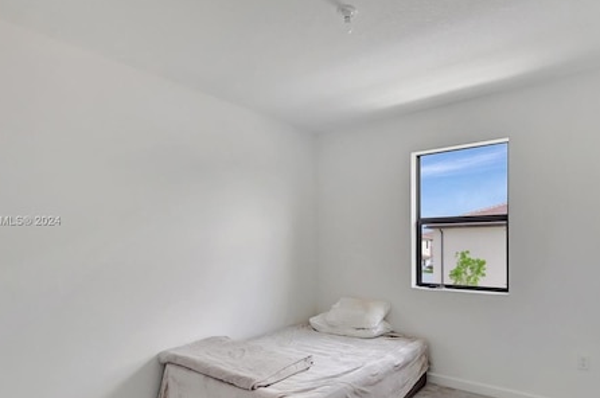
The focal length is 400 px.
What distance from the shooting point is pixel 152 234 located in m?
2.99

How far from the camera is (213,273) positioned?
337 cm

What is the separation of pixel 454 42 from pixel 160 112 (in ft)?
6.88

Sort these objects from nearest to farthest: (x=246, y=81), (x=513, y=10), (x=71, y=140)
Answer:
(x=513, y=10)
(x=71, y=140)
(x=246, y=81)

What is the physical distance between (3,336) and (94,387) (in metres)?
0.64

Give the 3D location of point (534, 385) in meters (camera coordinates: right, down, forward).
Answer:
(1.77, 1.41, 2.89)

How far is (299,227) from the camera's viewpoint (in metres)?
4.27

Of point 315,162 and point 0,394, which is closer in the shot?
point 0,394

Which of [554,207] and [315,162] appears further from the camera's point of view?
[315,162]

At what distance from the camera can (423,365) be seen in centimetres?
330

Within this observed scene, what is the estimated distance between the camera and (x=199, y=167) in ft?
11.0

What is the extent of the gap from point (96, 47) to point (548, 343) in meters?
3.72

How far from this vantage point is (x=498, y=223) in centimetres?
327

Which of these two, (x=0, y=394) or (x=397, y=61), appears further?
(x=397, y=61)

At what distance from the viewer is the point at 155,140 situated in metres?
3.07

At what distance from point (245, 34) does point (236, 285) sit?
2.07 meters

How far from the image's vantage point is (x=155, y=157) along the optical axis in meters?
3.06

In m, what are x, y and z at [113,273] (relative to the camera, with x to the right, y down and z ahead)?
(-1.25, 0.51, 2.75)

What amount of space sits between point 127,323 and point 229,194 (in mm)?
1322

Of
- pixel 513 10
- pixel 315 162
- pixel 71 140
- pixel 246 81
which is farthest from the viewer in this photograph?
pixel 315 162

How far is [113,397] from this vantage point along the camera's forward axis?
8.76 ft

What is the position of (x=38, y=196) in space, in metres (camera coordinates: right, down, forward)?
(-1.55, -0.01, 2.48)

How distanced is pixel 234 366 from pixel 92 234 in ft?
4.13
